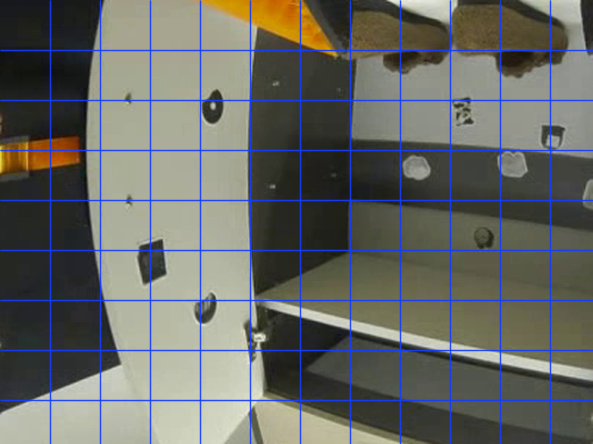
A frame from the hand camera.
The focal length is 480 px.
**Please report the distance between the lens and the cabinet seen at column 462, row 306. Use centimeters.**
58.1 centimeters

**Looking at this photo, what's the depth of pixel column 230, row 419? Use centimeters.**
59.5 centimeters

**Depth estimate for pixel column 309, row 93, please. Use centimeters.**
66.1 centimeters

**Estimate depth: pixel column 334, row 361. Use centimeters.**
74.9 centimeters

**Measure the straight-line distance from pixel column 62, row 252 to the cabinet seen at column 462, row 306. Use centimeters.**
100.3 centimeters

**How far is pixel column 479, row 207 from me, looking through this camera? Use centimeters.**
66.7 centimeters

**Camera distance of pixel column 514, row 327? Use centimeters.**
51.1 centimeters

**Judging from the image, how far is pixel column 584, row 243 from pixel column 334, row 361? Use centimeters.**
45.4 centimeters

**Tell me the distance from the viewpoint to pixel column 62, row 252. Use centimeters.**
112.1 centimeters

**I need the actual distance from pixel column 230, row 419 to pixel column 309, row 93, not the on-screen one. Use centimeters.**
52.7 centimeters

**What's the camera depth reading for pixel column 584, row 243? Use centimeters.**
57.9 centimeters

